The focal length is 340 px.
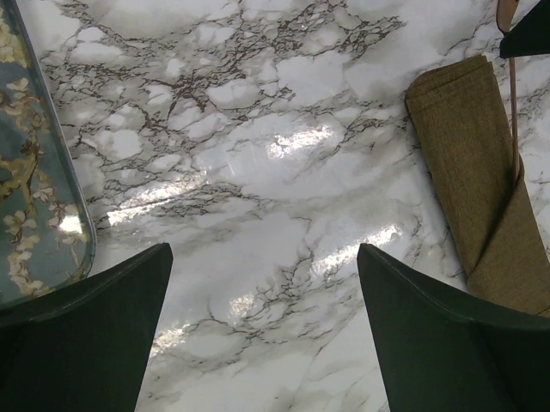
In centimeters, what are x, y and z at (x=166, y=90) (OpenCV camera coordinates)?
(-8.4, -9.1, 25.3)

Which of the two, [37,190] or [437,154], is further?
[437,154]

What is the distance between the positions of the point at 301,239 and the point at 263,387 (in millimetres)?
125

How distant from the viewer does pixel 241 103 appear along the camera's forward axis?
265 mm

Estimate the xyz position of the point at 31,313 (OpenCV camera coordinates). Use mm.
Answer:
(-56, 24, 75)

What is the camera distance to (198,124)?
25.9cm

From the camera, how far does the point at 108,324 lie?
0.097 meters

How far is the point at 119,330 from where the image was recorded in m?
0.103

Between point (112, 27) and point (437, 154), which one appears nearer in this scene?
point (112, 27)

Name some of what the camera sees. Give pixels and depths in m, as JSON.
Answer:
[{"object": "dark green floral tray", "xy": [35, 172], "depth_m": 0.232}]

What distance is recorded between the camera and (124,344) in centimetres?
10.6

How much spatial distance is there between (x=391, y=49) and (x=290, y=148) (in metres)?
0.127

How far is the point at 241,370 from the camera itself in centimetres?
27.0

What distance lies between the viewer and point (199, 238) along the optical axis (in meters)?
0.261

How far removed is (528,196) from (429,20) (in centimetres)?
19.4

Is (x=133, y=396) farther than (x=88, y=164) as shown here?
No

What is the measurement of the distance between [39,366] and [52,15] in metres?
0.263

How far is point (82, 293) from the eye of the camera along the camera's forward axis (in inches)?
3.59
